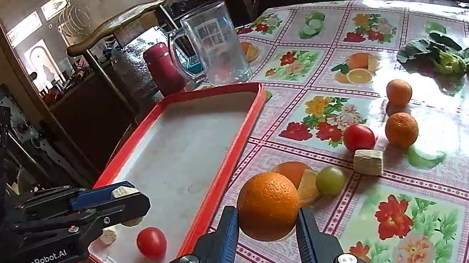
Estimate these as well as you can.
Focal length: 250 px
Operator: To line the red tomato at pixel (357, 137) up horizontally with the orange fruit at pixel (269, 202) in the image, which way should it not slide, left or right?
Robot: right
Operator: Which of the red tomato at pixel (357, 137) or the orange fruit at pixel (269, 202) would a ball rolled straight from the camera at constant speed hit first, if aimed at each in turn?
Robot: the orange fruit
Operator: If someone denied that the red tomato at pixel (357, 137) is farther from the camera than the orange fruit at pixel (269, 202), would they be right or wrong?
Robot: wrong
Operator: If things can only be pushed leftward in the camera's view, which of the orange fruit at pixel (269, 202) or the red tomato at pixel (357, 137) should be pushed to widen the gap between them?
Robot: the orange fruit
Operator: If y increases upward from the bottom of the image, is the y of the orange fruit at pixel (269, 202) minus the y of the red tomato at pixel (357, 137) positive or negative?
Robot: negative
